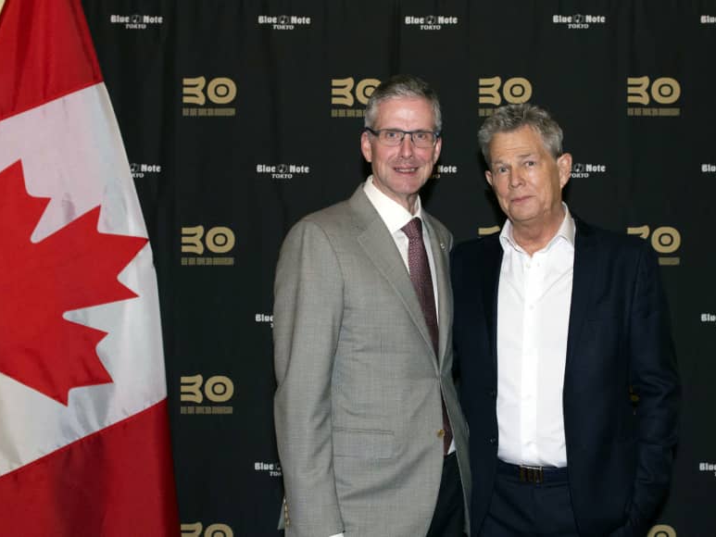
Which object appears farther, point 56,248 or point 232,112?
point 232,112

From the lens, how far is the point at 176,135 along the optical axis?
12.0 feet

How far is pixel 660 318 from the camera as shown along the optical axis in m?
2.18

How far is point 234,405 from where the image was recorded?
12.0 ft

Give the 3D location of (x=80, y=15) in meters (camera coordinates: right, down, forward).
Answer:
(-1.11, -1.01, 2.85)

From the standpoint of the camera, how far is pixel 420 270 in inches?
87.5

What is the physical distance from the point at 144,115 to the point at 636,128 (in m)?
2.52

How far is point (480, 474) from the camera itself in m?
2.26

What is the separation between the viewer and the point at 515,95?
361 cm

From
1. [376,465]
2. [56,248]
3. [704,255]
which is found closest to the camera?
[376,465]

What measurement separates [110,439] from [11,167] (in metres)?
1.08

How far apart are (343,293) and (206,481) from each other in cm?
206

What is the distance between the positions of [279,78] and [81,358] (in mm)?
1754

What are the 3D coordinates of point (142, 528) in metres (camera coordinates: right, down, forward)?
(-0.82, 0.99, 2.72)

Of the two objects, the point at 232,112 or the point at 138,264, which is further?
the point at 232,112

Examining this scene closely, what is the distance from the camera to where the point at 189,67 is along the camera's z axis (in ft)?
12.0

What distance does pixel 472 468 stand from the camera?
7.54ft

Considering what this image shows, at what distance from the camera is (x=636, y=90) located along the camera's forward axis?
359 cm

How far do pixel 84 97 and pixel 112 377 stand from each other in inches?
42.7

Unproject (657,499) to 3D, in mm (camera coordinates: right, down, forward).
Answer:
(910, 703, 2147)

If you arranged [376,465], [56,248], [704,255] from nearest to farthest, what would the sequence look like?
[376,465]
[56,248]
[704,255]

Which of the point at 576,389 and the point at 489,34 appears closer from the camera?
the point at 576,389

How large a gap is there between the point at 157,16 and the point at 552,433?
9.36ft
